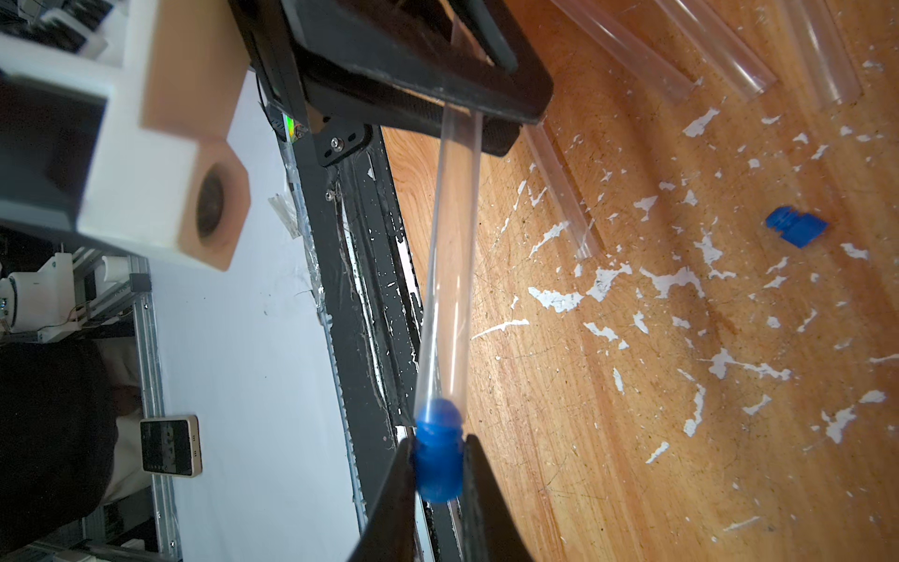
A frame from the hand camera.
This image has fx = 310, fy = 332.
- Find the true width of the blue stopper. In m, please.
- 0.013 meters.
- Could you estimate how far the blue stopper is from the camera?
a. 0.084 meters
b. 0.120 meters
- a
